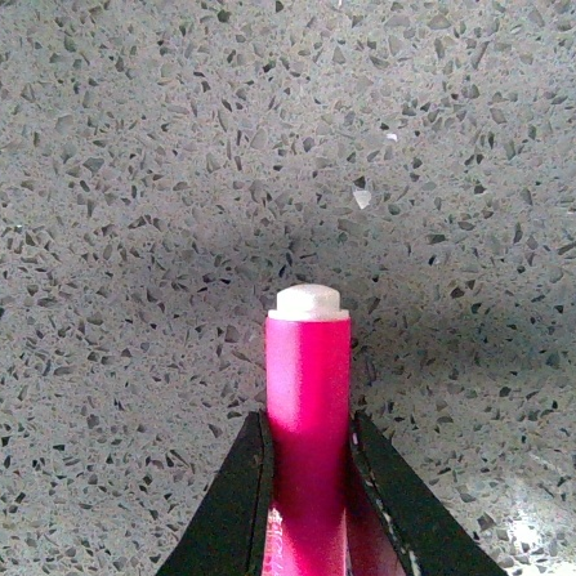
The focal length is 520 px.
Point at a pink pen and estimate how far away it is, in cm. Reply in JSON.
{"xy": [307, 329], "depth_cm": 8.8}
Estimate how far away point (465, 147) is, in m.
0.104
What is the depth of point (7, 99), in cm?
10.5
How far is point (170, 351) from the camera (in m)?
0.110
